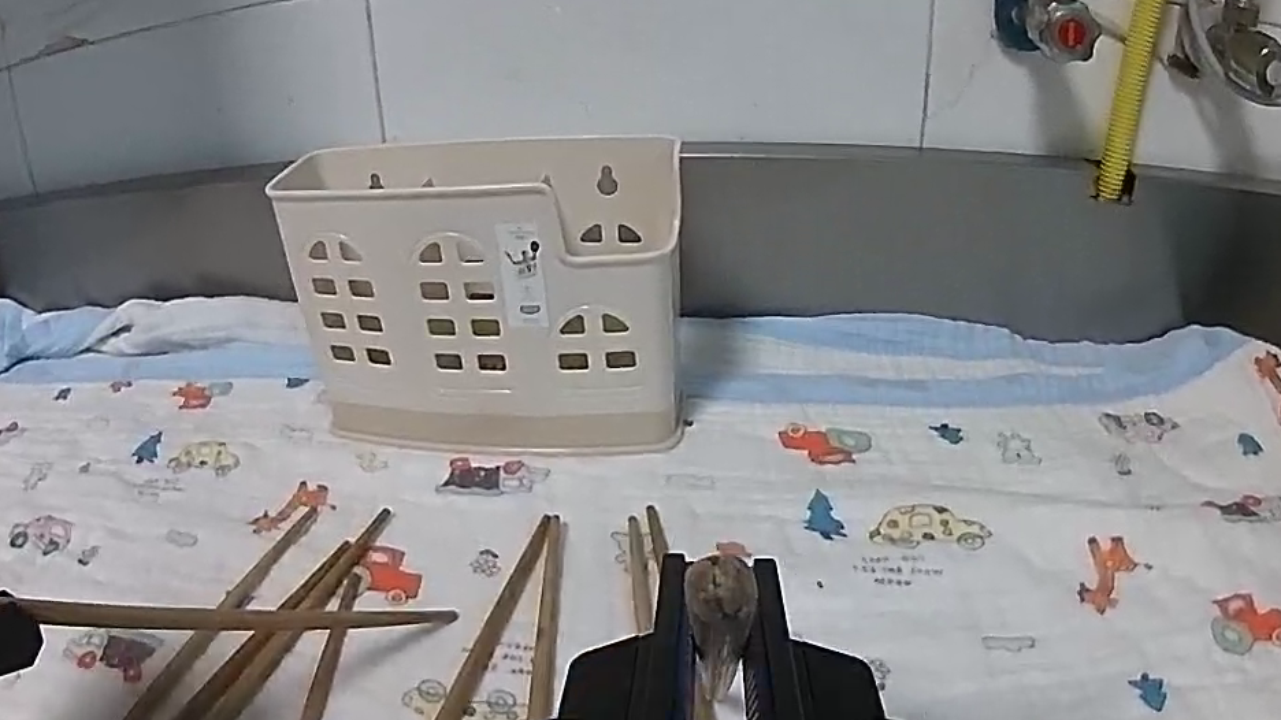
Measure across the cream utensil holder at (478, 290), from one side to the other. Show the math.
Physical span ≈ 15.2 cm
Edges: (473, 143), (473, 445)
Span in the image = 445 − 143 = 302 px
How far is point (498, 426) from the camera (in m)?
0.411
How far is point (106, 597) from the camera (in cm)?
31.5
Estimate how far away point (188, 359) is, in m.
0.493
